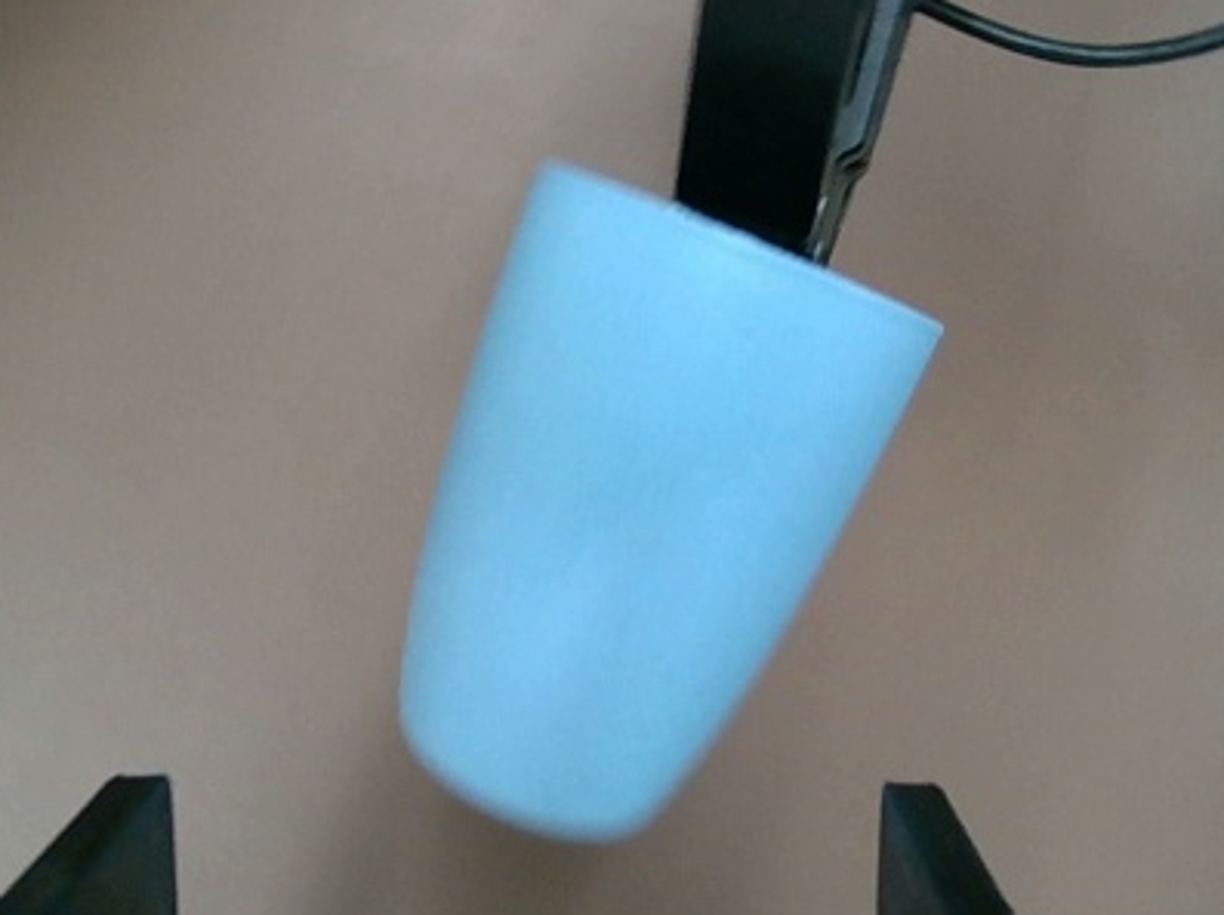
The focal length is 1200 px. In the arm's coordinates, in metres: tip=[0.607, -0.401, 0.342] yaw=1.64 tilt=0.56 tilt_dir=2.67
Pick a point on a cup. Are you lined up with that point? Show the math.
Cup: pixel (682, 402)
Where the gripper would land: (319, 831)
Offset right in the image: about 0.030 m
Offset up in the image: about 0.066 m
Image right, in the arm's axes = (cos(yaw), sin(yaw)) = (cos(1.64), sin(1.64)) = (-0.069, 0.998)
Image up, in the arm's axes = (-sin(yaw), cos(yaw)) = (-0.998, -0.069)
Move = offset right * image right + offset up * image up = 0.030 * (-0.069, 0.998) + 0.066 * (-0.998, -0.069) = (-0.068, 0.025) m
Goal = tip + move = (0.607, -0.401) + (-0.068, 0.025) = (0.539, -0.376) m
Distance to move = sqrt((-0.068)^2 + 0.025^2) = 0.072 m
Lined up (within 0.02 m)? 0.072 >= 0.02, so no
